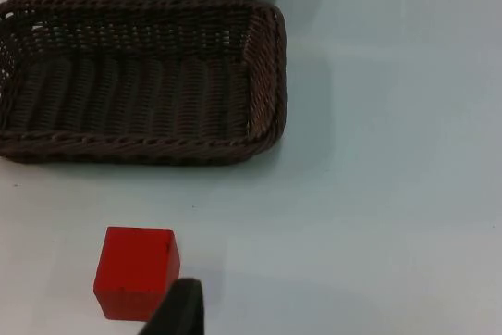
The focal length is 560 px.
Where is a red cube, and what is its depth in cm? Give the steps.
Pixel: (140, 259)
Endpoints: (134, 320), (139, 229)
Span in the image = √((139 − 134)² + (320 − 229)²) = 91 px
Actual span ≈ 6.6 cm
Depth = focal length × actual span / span in the image = 560 × 6.6 / 91 = 40.6 cm
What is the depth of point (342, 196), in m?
0.47
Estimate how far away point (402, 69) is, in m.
0.57
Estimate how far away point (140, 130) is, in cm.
51.4
